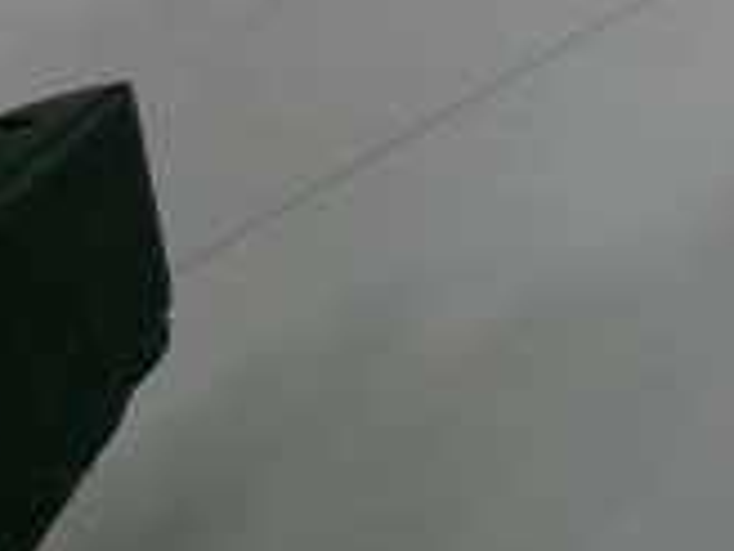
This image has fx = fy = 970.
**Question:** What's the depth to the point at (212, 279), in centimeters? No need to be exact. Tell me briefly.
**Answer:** In this image, the depth of the point at (212, 279) is roughly 13 centimeters.

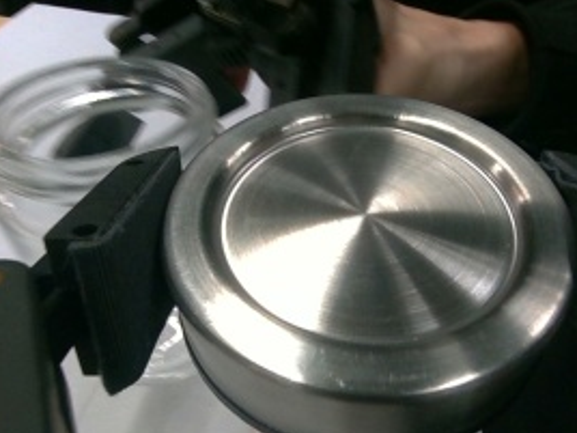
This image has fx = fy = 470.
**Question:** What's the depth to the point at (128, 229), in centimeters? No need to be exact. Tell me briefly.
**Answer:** In this image, the depth of the point at (128, 229) is roughly 8 centimeters.

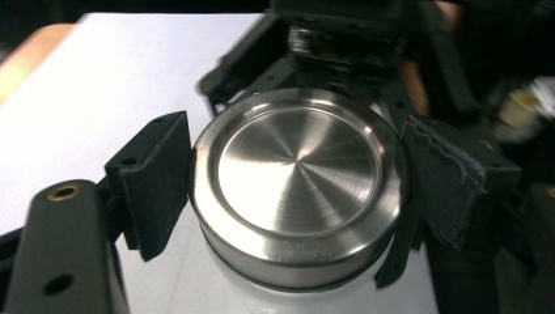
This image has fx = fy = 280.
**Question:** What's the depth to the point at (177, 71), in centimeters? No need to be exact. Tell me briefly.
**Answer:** In this image, the depth of the point at (177, 71) is roughly 39 centimeters.

